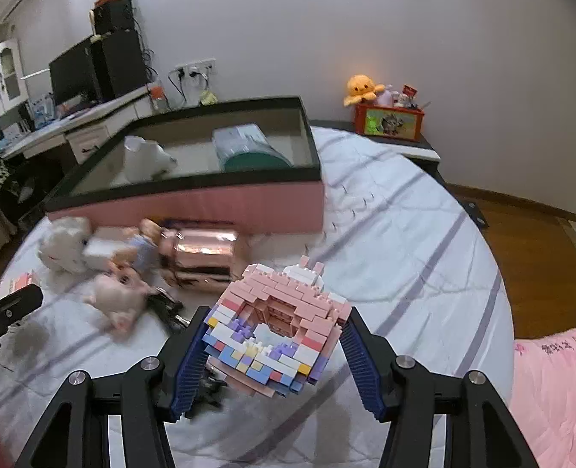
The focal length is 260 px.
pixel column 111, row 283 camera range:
5.6 in
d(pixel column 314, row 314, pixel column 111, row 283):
5.3 in
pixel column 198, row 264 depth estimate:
6.0 in
